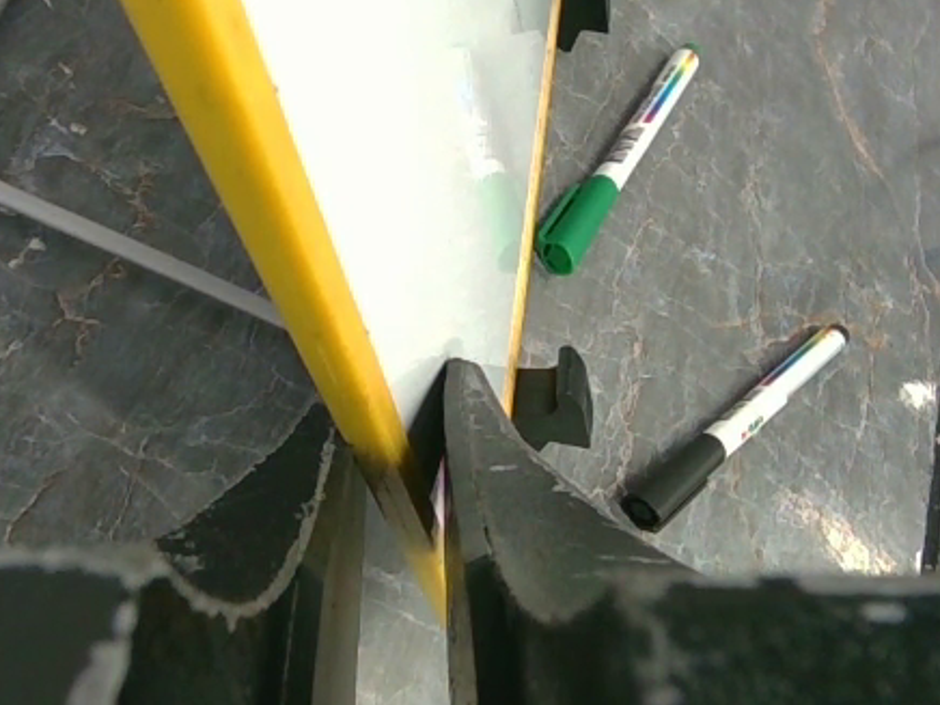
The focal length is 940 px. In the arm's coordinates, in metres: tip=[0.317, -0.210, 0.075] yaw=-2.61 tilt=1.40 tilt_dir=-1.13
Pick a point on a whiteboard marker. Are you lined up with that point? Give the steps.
Whiteboard marker: at (581, 210)
Spot straight below the gripper: (403, 384)
Error right in the picture ≈ 0.097 m
Error up in the picture ≈ 0.097 m
Picture right, in the arm's axes = (cos(yaw), sin(yaw)) = (cos(-2.61), sin(-2.61)) = (-0.862, -0.507)
Picture up, in the arm's axes = (-sin(yaw), cos(yaw)) = (0.507, -0.862)
Move = error right × picture right + error up × picture up = 0.097 × (-0.862, -0.507) + 0.097 × (0.507, -0.862) = (-0.034, -0.133) m
Target = tip + move = (0.317, -0.210) + (-0.034, -0.133) = (0.283, -0.343) m
Length of the move = √((-0.034)² + (-0.133)²) = 0.137 m
Lined up (within 0.02 m)? 0.137 ≥ 0.02, so no
